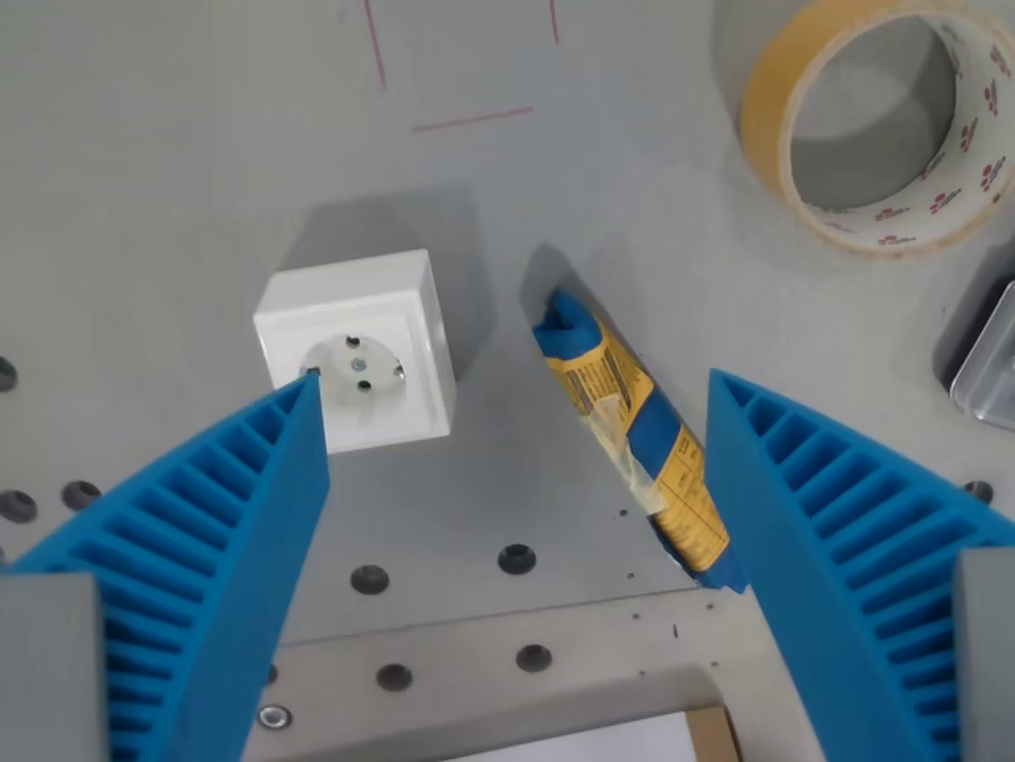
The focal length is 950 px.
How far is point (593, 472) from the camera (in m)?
0.43
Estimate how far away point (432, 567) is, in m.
0.45
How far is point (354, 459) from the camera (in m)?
0.42
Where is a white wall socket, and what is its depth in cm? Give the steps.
Position in the image: (360, 321)
Edge pixels: (340, 263), (369, 446)
Size in pixels = √((369 − 340)² + (446 − 263)²) = 185 px
Actual size ≈ 7.3 cm
Distance from the camera = focal length × actual size ÷ size in pixels = 950 × 7.3 ÷ 185 = 37.5 cm
